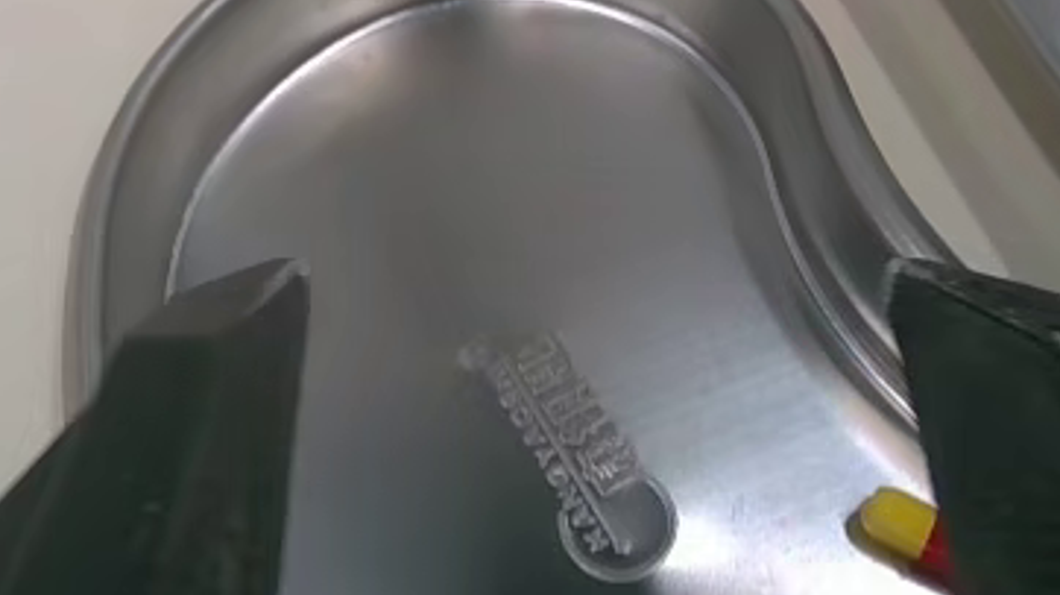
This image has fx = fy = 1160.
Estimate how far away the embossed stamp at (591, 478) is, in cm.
15.6
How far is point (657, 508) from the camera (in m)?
0.15
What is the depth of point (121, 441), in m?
0.07
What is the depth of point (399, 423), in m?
0.16
